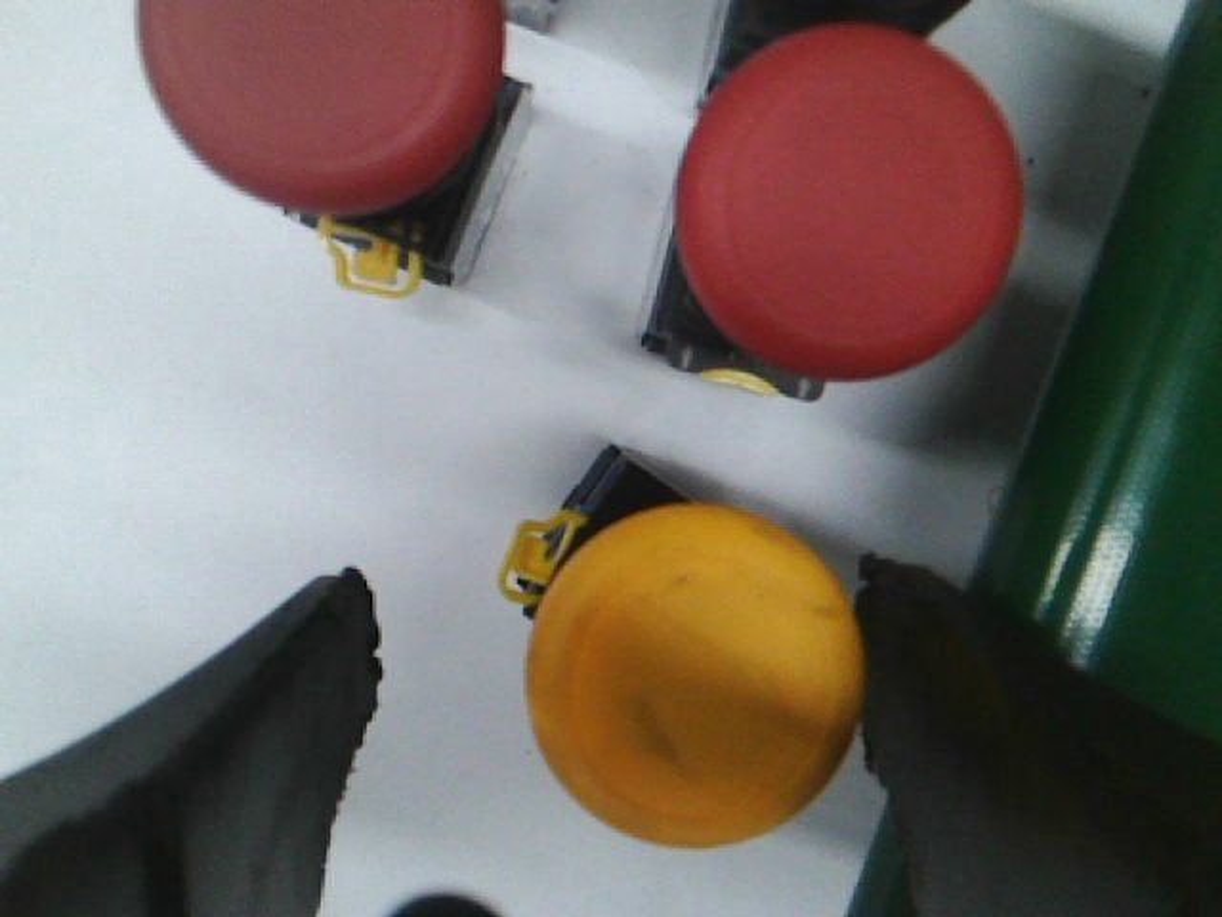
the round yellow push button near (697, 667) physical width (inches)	1.5
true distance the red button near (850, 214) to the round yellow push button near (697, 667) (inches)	2.0
